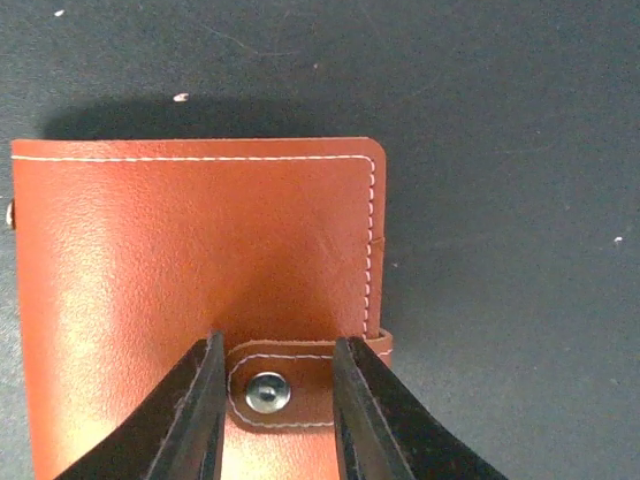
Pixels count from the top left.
left/right shift for the card holder at (192, 261) = left 1.8 cm
the snap strap at (301, 389) offset from gripper (L/R) = right 0.4 cm
the card holder at (192, 261) depth along approach from the fingertips = 0.8 cm
